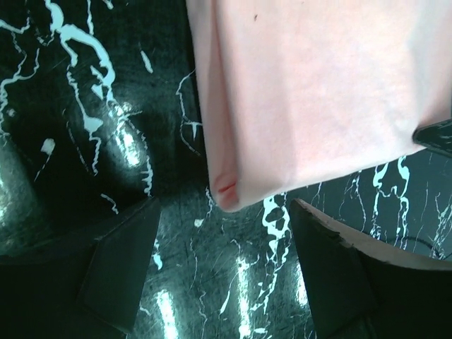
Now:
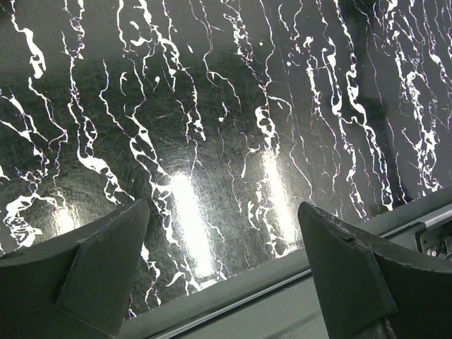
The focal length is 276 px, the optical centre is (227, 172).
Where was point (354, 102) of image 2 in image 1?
[402, 164]
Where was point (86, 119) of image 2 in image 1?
out of view
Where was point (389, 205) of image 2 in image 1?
hidden
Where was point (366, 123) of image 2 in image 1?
[404, 194]
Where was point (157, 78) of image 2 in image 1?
[50, 144]
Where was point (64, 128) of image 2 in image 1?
out of view
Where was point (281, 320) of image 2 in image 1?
out of view
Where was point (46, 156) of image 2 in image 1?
out of view
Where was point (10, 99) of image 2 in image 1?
out of view
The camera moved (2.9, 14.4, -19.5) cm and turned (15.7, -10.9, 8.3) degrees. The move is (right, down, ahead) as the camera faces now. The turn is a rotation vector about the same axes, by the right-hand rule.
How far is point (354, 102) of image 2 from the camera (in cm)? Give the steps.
Same point in image 1: (402, 164)
Lens distortion: small
Without the rotation = (402, 164) rotated by (-15.7, 10.9, -8.3) degrees = (494, 211)
Shift in x = 494 − 354 = 140 px
Pixels from centre = 494 − 227 = 267 px
Depth = (focal length × move right − pixels from centre × move ahead) ÷ shift = (276 × 2.9 − 267 × (-19.5)) ÷ 140 = (800.4 − (-5206.5)) ÷ 140 = 6006.9 ÷ 140 = 42.9 cm
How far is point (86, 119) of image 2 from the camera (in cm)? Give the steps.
Same point in image 1: out of view, so can't triangulate
Depth ≈ 29.7 cm
